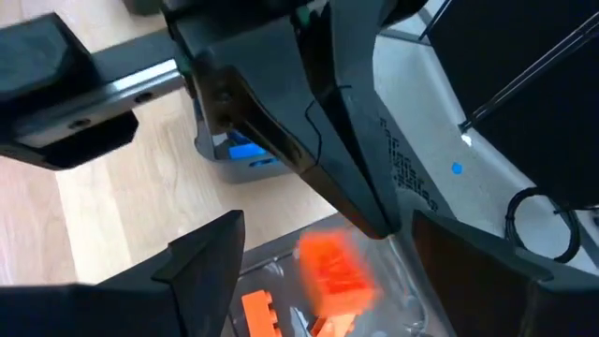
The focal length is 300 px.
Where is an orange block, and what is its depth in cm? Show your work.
Pixel: (260, 315)
Opposite edges: (246, 319), (274, 312)
Size in pixels = sqrt((274 - 246)^2 + (319 - 312)^2) = 29 px
Physical size: about 2.5 cm
Depth = focal length * physical size / size in pixels = 300 * 2.5 / 29 = 25.9 cm
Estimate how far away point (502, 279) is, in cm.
6.5
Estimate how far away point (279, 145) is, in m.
0.111
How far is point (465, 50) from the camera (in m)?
1.356
